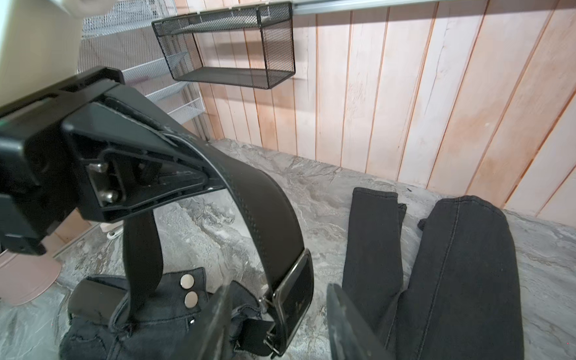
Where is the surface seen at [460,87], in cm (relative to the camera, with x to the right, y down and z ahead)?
(31.6, -16.0, 40.9)

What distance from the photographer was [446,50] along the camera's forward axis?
1.288ft

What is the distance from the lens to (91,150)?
0.109 meters

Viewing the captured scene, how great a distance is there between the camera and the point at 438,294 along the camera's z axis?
35.3 centimetres

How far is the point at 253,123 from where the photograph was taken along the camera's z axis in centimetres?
74.7

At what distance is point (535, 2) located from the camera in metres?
0.315

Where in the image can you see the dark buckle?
[295, 298]

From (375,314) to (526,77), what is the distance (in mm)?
425

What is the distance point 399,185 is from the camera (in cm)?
56.2

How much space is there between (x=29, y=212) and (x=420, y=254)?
476 mm

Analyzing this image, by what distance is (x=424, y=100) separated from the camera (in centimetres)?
45.1

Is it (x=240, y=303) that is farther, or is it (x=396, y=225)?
(x=396, y=225)

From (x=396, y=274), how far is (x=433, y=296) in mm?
55

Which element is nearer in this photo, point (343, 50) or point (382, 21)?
point (382, 21)

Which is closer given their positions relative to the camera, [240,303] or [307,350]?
[240,303]

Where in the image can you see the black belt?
(268, 210)

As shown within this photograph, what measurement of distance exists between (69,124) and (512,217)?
2.175 ft

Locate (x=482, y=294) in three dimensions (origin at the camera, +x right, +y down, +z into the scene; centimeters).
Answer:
(29.0, 15.8, 34.5)

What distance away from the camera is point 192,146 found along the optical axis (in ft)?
0.379
